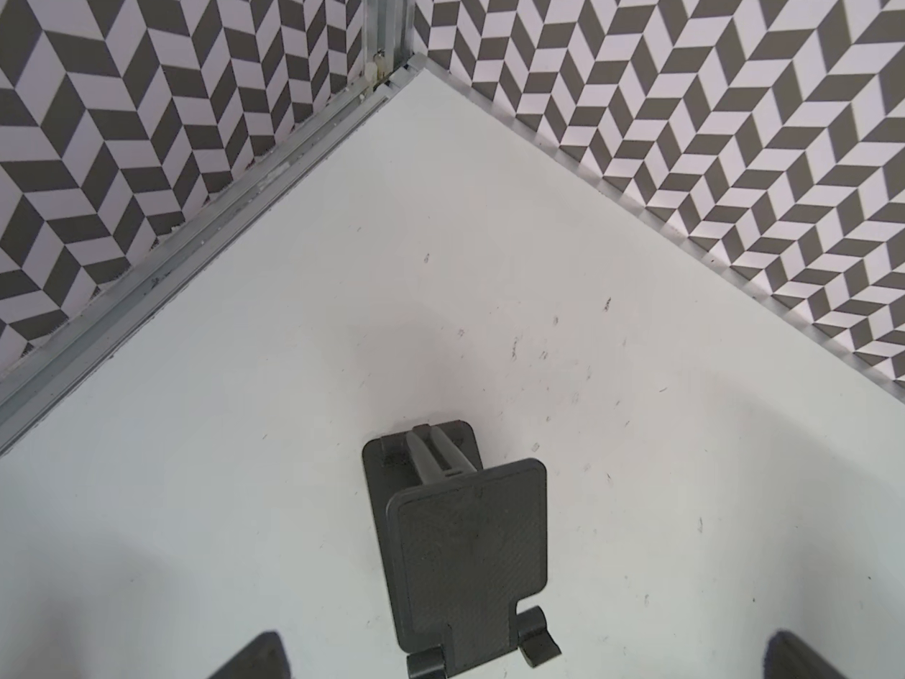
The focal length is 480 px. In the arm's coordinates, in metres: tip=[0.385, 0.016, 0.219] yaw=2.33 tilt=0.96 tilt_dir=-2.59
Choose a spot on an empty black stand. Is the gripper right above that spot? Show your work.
Empty black stand: at (469, 561)
Where the gripper would land: (417, 650)
Offset right in the image ≈ 0.015 m
Offset up in the image ≈ 0.032 m
Image right, in the arm's axes = (cos(yaw), sin(yaw)) = (cos(2.33), sin(2.33)) = (-0.688, 0.725)
Image up, in the arm's axes = (-sin(yaw), cos(yaw)) = (-0.725, -0.688)
Move = offset right * image right + offset up * image up = 0.015 * (-0.688, 0.725) + 0.032 * (-0.725, -0.688) = (-0.034, -0.011) m
Goal = tip + move = (0.385, 0.016) + (-0.034, -0.011) = (0.351, 0.005) m
Distance to move = sqrt((-0.034)^2 + (-0.011)^2) = 0.036 m
Lined up (within 0.02 m)? 0.036 >= 0.02, so no
